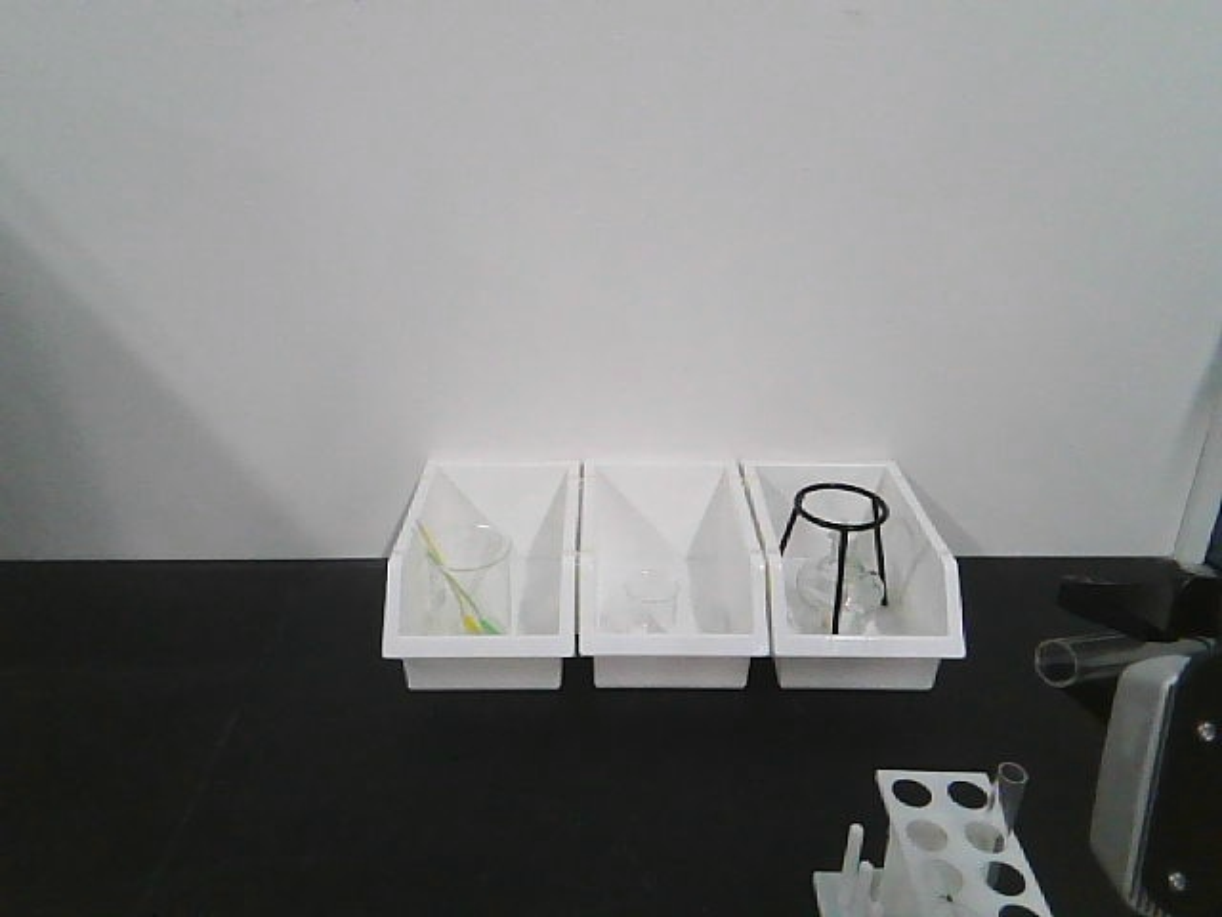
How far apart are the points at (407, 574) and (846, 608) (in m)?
0.40
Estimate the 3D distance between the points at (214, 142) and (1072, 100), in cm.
74.4
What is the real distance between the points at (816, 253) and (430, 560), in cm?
44.4
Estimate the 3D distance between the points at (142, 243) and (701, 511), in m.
0.58
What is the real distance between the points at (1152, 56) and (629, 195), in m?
0.45
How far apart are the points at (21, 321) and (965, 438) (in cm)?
91.4
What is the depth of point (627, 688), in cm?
79.5
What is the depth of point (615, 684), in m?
0.80
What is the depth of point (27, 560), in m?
0.98
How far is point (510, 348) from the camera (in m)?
0.90
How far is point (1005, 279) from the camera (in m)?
0.88
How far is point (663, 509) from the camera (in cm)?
95.2
